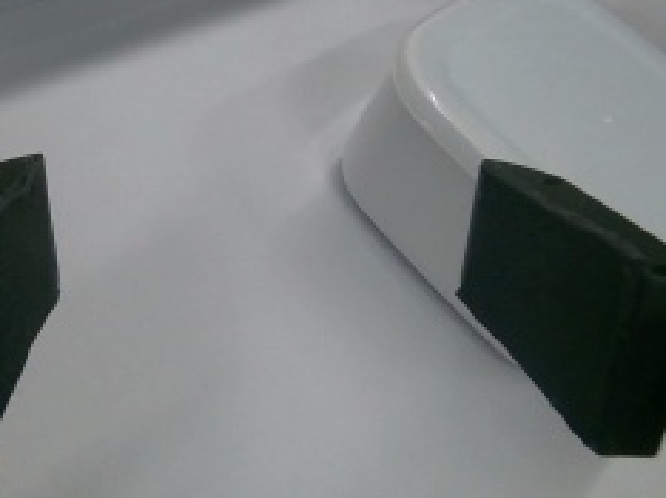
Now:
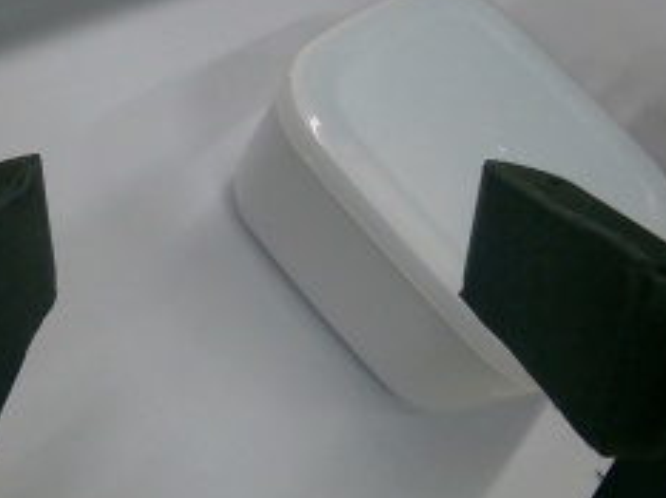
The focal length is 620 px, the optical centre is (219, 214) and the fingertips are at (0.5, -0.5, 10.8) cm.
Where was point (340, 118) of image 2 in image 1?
[455, 90]
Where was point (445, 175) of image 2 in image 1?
[558, 144]
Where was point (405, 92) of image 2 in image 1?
[512, 69]
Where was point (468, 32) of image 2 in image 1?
[564, 16]
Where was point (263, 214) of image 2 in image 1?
[370, 190]
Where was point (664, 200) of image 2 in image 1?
out of view
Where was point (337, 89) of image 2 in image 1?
[449, 67]
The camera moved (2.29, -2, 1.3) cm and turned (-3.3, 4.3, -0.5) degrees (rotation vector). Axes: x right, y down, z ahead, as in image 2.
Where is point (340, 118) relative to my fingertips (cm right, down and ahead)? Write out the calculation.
In image 1: (455, 90)
Lens distortion: small
Without the rotation = (455, 90) rotated by (3.3, -4.3, 0.5) degrees = (407, 58)
Shift in x = 407 - 340 = 67 px
Pixels from centre = 407 - 219 = 188 px
Depth = (focal length * move right - pixels from centre * move ahead) / shift = (620 * 2.29 - 188 * 1.3) / 67 = (1419.8 - 244.4) / 67 = 1175.4 / 67 = 17.5 cm
Right of the camera = (x - centre x) * depth / focal length = (340 - 219) * 17.5 / 620 = 3.4 cm
Down from the camera = (y - centre y) * depth / focal length = (118 - 214) * 17.5 / 620 = -2.7 cm
From the fingertips = (right, down, depth) - fingertips = (3.4, -2.7, 17.5) - (0.5, -0.5, 10.8) = (2.9, -2.2, 6.7) cm
Between the fingers? no
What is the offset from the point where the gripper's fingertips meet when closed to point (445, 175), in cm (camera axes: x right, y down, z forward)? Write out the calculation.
In image 1: (558, 144)
Lens distortion: small
Without the rotation = (558, 144) rotated by (3.3, -4.3, 0.5) degrees = (503, 114)
Shift in y = 114 - 175 = -61 px
Pixels from centre = 114 - 214 = -100 px
Depth = (focal length * move down - pixels from centre * move ahead) / shift = (620 * (-2) - (-100) * 1.3) / (-61) = (-1240 - (-130)) / (-61) = -1110 / (-61) = 18.2 cm
Right of the camera = (x - centre x) * depth / focal length = (445 - 219) * 18.2 / 620 = 6.6 cm
Down from the camera = (y - centre y) * depth / focal length = (175 - 214) * 18.2 / 620 = -1.1 cm
From the fingertips = (right, down, depth) - fingertips = (6.6, -1.1, 18.2) - (0.5, -0.5, 10.8) = (6.1, -0.6, 7.4) cm
Between the fingers? no
